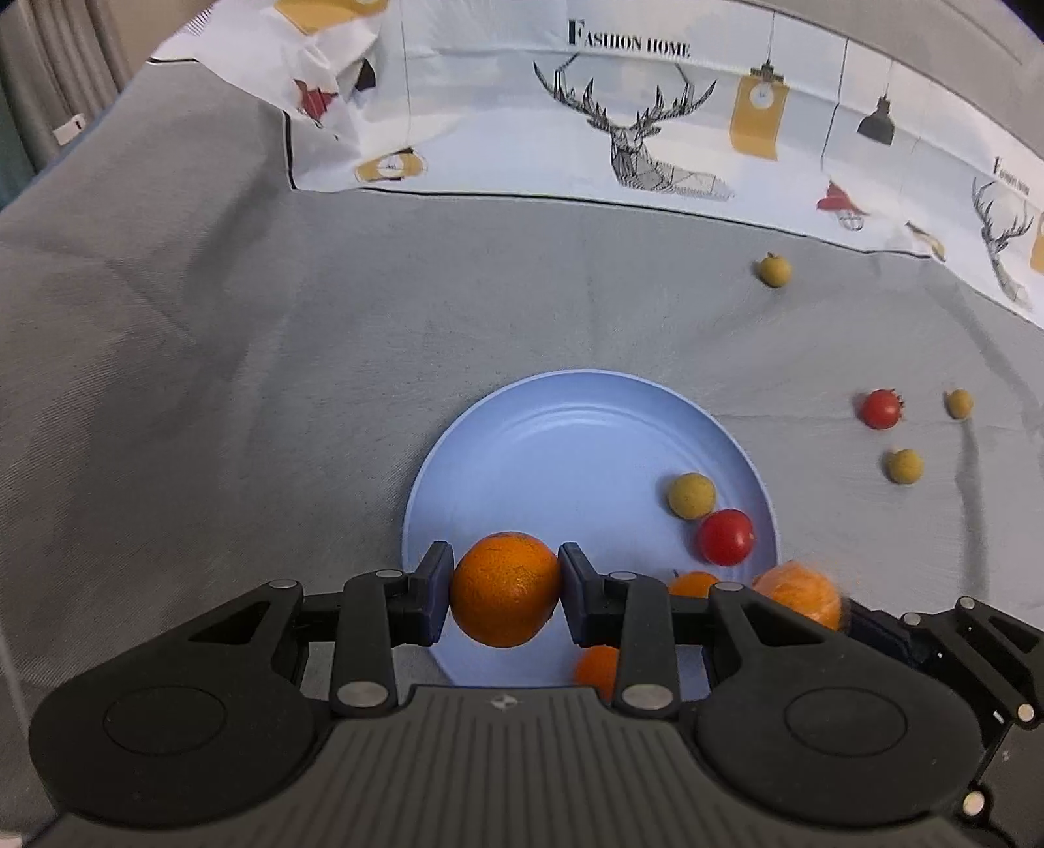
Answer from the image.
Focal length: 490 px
Gust hitting the tomato at (726, 534) on its centre-facing side: would it move right or left in the photo? Right.
Which direction should the orange at (506, 587) be nudged, left or right, to bring it sideways toward the tomato at (726, 534) in the picture? Right.
